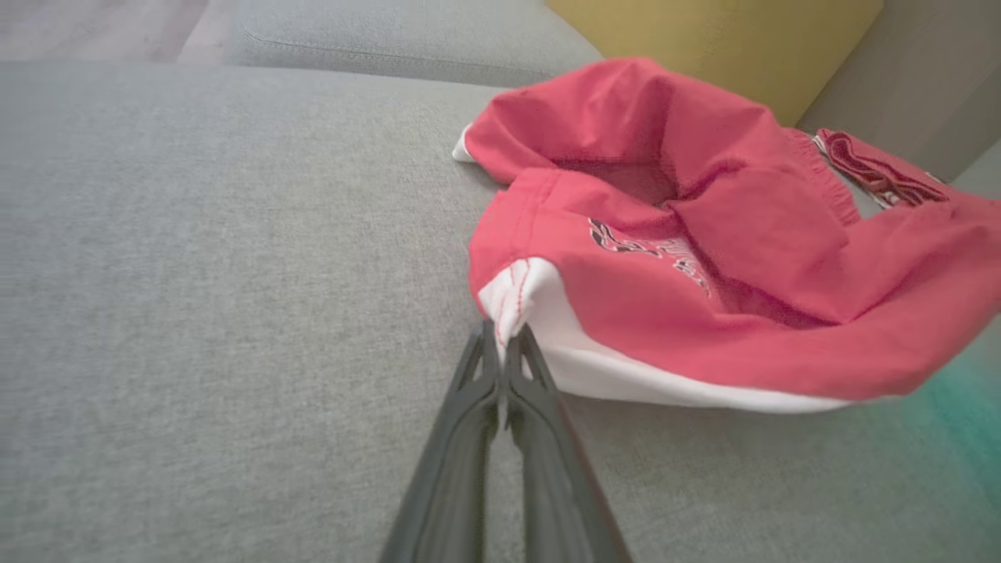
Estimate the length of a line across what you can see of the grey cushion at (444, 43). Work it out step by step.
Real size ≈ 51.0 cm
Edges: (229, 43), (589, 43)
Apparent size = 589 − 229 = 360 px
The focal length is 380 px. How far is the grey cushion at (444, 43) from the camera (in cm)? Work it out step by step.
Distance from the camera = focal length × real size / apparent size = 380 × 51.0 / 360 = 53.8 cm
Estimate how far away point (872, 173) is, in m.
0.346
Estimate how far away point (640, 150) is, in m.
0.193
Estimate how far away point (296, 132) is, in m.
0.209
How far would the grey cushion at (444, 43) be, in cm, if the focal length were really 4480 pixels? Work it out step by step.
Distance from the camera = focal length × real size / apparent size = 4480 × 51.0 / 360 = 634.7 cm
